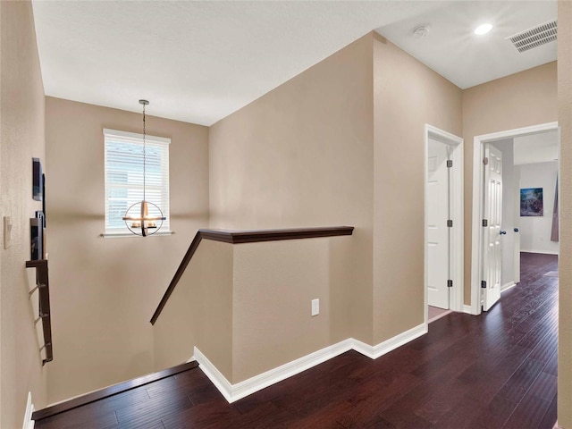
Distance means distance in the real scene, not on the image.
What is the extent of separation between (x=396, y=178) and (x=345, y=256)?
849 millimetres

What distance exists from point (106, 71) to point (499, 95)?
4340 mm

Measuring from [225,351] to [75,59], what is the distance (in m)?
3.16

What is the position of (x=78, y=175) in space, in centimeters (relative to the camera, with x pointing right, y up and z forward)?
(-288, 54, 417)

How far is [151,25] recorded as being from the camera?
2.48m

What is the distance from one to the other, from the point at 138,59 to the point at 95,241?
2.64 m

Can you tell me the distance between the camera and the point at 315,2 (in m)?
2.21

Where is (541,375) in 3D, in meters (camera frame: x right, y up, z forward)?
(1.87, -1.18, 2.20)

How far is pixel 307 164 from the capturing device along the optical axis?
324 cm

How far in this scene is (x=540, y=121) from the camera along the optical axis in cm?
305

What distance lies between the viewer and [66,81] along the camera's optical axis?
352cm

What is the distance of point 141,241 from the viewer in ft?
15.4

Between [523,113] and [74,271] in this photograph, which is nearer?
[523,113]

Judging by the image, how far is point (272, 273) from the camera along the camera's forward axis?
2.18 metres

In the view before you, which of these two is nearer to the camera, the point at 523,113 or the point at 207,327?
the point at 207,327

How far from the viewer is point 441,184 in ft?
12.0

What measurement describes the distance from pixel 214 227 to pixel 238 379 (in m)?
3.50

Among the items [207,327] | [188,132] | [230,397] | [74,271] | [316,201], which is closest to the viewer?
[230,397]

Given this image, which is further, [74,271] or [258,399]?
[74,271]

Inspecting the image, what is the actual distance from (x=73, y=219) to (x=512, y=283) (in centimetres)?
670

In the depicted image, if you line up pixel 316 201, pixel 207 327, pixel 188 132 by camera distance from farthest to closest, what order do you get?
pixel 188 132 > pixel 316 201 > pixel 207 327

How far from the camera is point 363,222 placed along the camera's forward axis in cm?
260

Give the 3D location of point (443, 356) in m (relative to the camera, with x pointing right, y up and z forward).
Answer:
(1.33, -1.19, 2.52)
